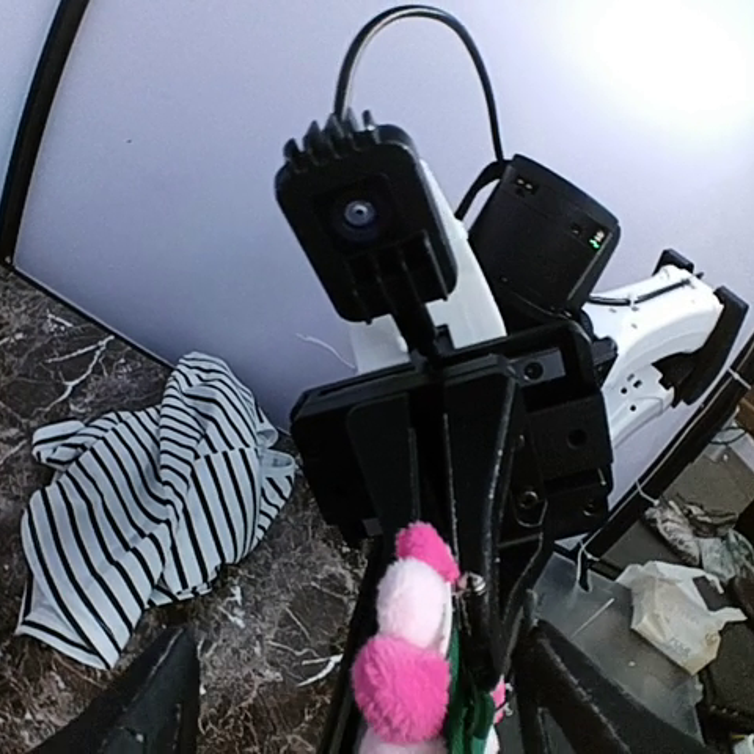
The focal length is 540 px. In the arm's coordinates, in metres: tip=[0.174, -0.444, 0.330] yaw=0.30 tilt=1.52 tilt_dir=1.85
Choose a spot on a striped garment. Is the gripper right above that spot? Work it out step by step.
Striped garment: at (165, 494)
Spot straight below the gripper: (349, 659)
Error right in the picture ≈ -0.055 m
Error up in the picture ≈ 0.281 m
Picture right, in the arm's axes = (cos(yaw), sin(yaw)) = (cos(0.30), sin(0.30)) = (0.955, 0.296)
Picture up, in the arm's axes = (-sin(yaw), cos(yaw)) = (-0.296, 0.955)
Move = error right * picture right + error up * picture up = -0.055 * (0.955, 0.296) + 0.281 * (-0.296, 0.955) = (-0.136, 0.252) m
Goal = tip + move = (0.174, -0.444) + (-0.136, 0.252) = (0.038, -0.192) m
Length of the move = sqrt((-0.136)^2 + 0.252^2) = 0.286 m
Lined up (within 0.02 m)? 0.286 >= 0.02, so no
